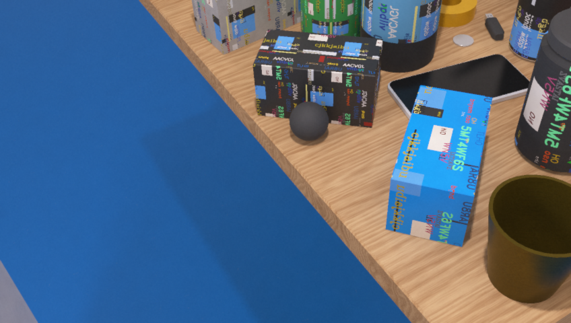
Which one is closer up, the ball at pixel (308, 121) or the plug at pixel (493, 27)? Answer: the ball
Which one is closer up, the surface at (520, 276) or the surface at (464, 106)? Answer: the surface at (520, 276)
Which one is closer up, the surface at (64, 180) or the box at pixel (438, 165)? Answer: the box at pixel (438, 165)
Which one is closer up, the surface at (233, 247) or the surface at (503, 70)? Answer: the surface at (503, 70)
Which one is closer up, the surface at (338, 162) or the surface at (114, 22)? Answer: the surface at (338, 162)
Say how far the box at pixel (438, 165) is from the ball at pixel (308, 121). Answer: about 14.9 centimetres
